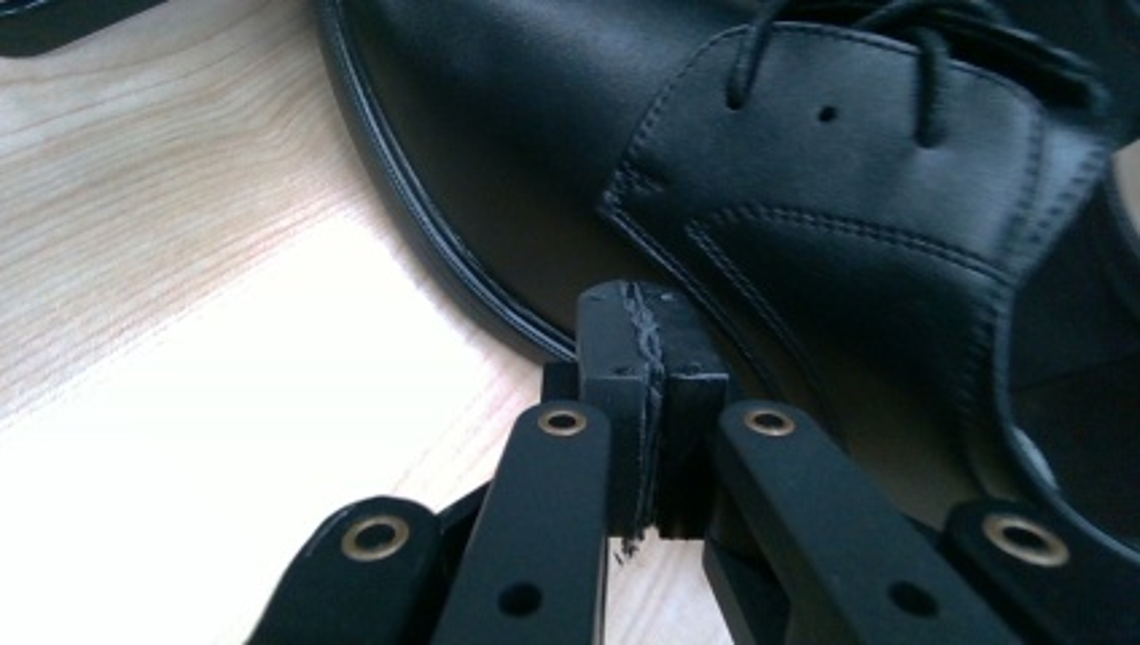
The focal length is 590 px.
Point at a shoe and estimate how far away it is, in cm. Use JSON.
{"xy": [818, 159], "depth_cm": 10.6}
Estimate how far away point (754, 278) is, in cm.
11.2
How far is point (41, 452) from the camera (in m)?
0.12
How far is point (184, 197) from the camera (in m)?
0.15
